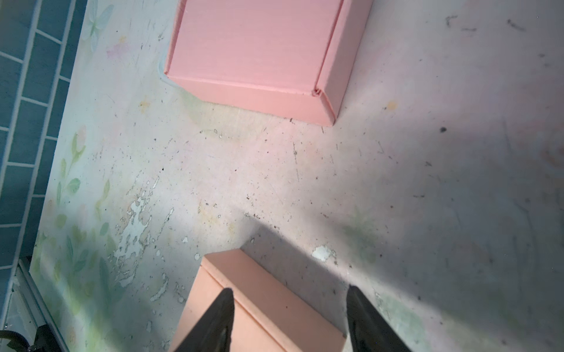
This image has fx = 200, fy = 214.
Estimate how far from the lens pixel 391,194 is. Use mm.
Somewhere near 129 mm.
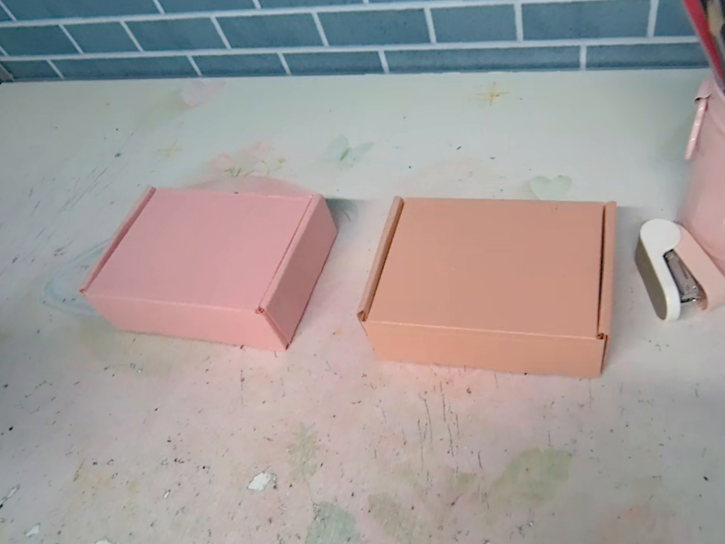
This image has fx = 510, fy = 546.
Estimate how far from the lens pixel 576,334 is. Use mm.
Somewhere near 270 mm.
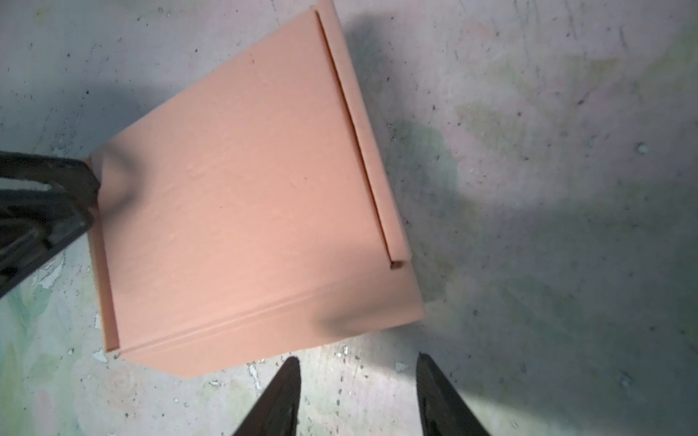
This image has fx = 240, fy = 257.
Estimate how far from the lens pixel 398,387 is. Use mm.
Somewhere near 126 mm.
